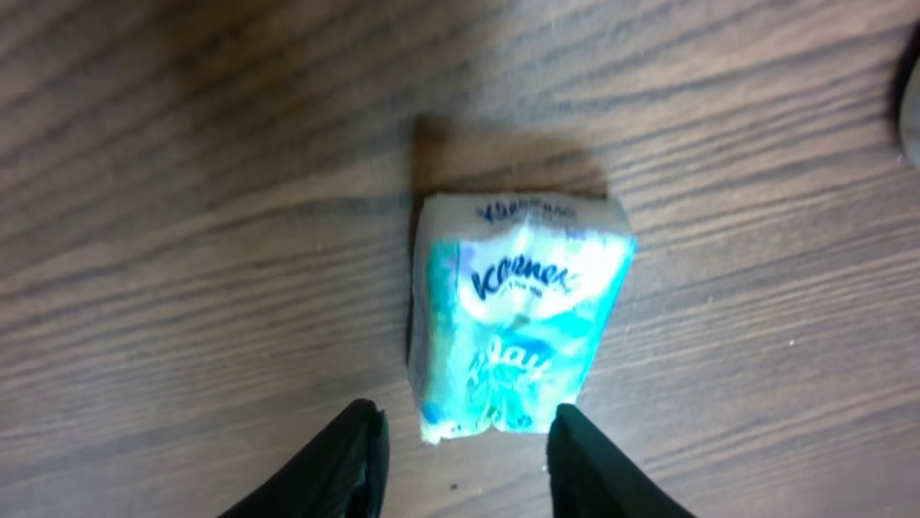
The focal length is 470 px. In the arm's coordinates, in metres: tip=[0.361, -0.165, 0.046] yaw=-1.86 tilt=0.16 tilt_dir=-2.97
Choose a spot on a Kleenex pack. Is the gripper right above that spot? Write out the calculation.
Kleenex pack: at (522, 253)
Where the gripper would land: (450, 340)
Gap right in the image ≈ 0.017 m
Gap up in the image ≈ 0.024 m
Image right, in the arm's axes = (cos(yaw), sin(yaw)) = (cos(-1.86), sin(-1.86)) = (-0.285, -0.958)
Image up, in the arm's axes = (-sin(yaw), cos(yaw)) = (0.958, -0.285)
Move = gap right × image right + gap up × image up = 0.017 × (-0.285, -0.958) + 0.024 × (0.958, -0.285) = (0.018, -0.023) m
Goal = tip + move = (0.361, -0.165) + (0.018, -0.023) = (0.379, -0.188) m
Distance to move = √(0.018² + (-0.023)²) = 0.029 m
Lined up (within 0.02 m)? 0.029 ≥ 0.02, so no
